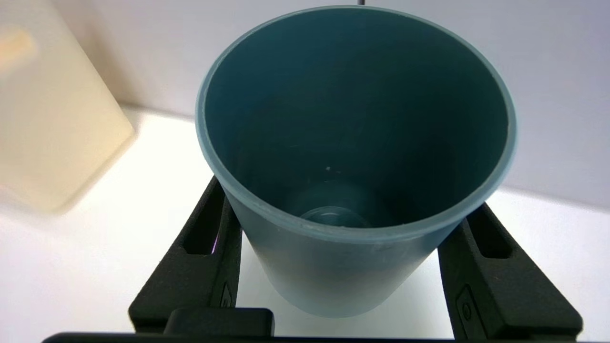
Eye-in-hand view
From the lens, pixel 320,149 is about 14 centimeters away.
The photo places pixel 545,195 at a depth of 21 centimeters.
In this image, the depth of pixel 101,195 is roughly 25 centimeters.
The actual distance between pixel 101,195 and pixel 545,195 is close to 33 centimeters.
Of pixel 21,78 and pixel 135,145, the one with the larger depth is pixel 135,145.
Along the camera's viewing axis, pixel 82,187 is 25 centimeters out.
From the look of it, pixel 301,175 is 15 centimeters from the camera.
